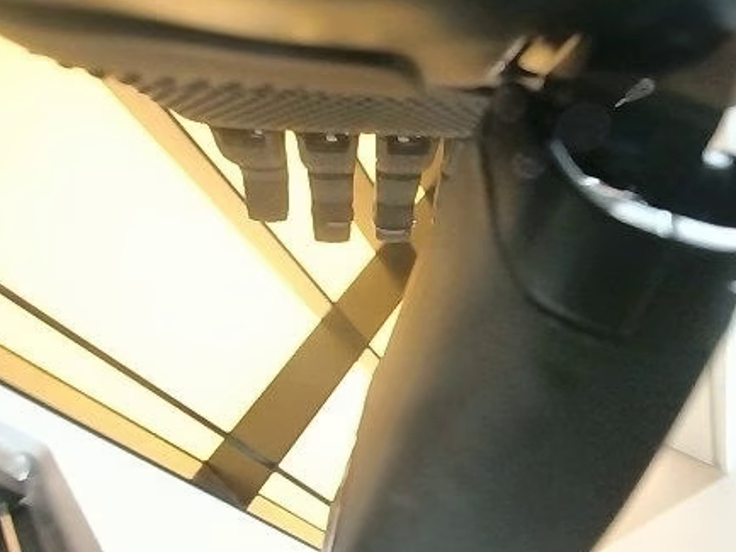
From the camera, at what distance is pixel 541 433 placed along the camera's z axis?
6.8 centimetres

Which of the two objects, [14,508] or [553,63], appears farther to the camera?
[14,508]

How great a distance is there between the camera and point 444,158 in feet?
0.239

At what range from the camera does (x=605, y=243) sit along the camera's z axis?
56 mm

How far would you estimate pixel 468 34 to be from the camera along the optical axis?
0.179ft

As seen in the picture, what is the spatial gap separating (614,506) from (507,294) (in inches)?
1.46

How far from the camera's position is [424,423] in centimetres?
7.6

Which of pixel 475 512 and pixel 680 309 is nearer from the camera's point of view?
pixel 680 309

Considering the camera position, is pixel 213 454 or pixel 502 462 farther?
pixel 213 454

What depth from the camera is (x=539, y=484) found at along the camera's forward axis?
0.238 ft

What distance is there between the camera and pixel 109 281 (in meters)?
0.602

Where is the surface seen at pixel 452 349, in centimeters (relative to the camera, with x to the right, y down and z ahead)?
(1.2, 1.0, 6.9)

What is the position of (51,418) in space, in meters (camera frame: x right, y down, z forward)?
(-0.267, 0.122, 0.462)

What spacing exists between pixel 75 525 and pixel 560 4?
41.2 centimetres

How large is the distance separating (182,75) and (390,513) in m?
0.072

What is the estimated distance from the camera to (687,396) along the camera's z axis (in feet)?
0.205

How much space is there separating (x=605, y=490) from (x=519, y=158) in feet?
0.156

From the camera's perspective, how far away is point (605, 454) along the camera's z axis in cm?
6.8

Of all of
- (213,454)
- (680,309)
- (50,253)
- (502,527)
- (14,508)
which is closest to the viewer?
(680,309)

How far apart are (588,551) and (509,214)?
5.5 centimetres

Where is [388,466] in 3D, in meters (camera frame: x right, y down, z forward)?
(0.003, 0.030, 0.083)

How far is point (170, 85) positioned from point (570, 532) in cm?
8.4

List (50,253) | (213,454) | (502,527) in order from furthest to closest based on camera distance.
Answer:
(213,454), (50,253), (502,527)
